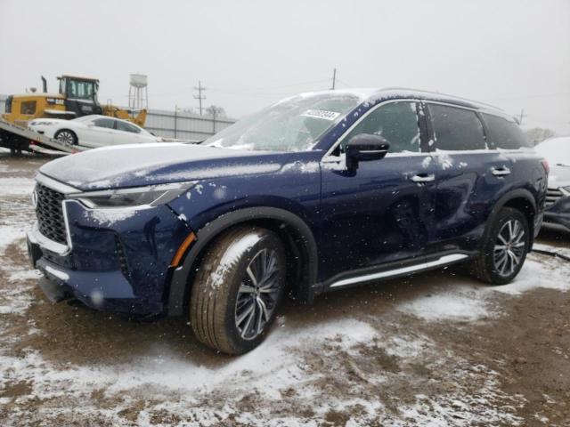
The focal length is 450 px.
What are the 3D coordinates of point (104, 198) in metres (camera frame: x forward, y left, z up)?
(2.30, 0.92, 0.07)

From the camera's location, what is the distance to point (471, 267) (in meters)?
4.26

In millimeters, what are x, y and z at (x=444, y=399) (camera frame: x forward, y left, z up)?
(2361, -835, -975)

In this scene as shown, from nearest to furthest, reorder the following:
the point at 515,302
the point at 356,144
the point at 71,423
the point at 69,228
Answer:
1. the point at 71,423
2. the point at 69,228
3. the point at 356,144
4. the point at 515,302

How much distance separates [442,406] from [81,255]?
2008 mm

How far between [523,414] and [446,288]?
197 cm

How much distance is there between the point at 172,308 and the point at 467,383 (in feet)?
5.53

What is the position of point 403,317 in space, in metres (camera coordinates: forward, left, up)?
(3.45, -0.91, -0.79)

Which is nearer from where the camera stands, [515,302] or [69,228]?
[69,228]

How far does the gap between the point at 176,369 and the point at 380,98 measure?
2.28 metres

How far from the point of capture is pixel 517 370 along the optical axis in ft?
8.98

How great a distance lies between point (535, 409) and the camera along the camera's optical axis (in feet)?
7.65

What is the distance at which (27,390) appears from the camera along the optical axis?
2.20 m

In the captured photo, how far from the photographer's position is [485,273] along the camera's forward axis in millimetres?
4227

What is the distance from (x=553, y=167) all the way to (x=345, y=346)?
5326 millimetres

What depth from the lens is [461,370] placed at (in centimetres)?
268

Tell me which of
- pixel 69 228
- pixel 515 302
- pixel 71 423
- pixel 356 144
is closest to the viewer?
pixel 71 423

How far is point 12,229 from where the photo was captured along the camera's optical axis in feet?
17.3

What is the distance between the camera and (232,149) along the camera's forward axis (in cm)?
295

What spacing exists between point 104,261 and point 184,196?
52 cm

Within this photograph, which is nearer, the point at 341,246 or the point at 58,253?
the point at 58,253

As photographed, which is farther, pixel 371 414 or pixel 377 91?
pixel 377 91

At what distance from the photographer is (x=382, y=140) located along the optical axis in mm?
2916
